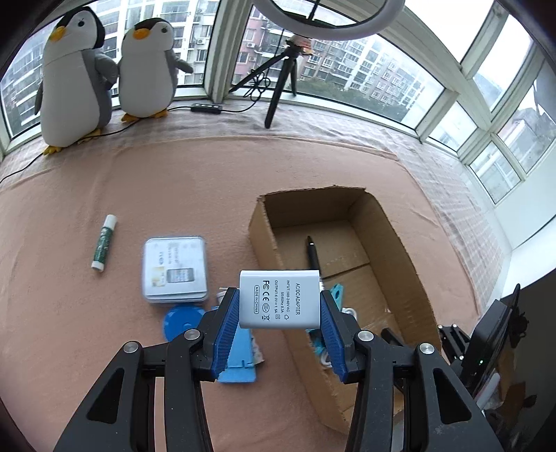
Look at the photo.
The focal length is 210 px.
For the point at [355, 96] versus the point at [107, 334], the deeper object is the point at [355, 96].
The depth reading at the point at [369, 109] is 0.640 metres.
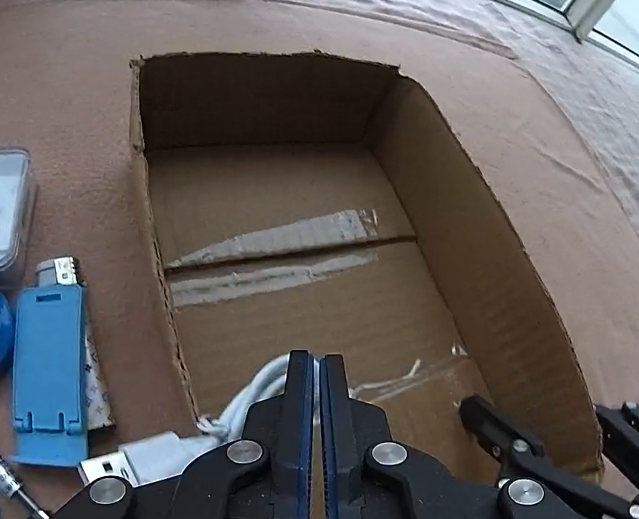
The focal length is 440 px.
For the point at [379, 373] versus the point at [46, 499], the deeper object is the point at [379, 373].
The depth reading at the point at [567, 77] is 0.584 metres.
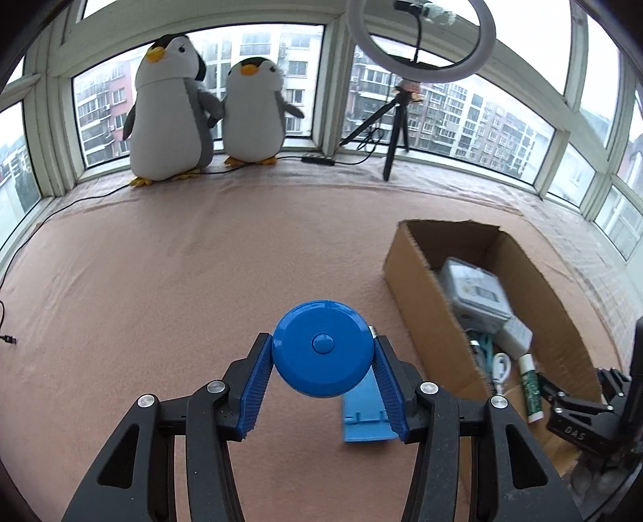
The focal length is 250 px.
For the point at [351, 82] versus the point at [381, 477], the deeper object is the point at [351, 82].
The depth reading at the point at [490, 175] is 0.622 metres.
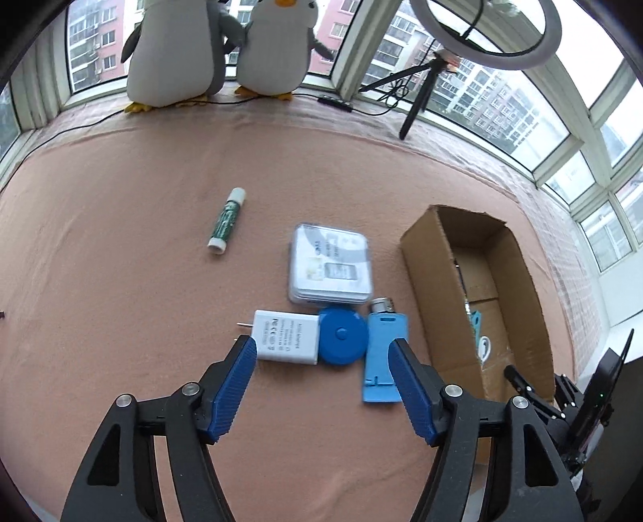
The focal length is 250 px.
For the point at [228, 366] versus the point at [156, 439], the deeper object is the point at [156, 439].
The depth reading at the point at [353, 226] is 0.264 metres.
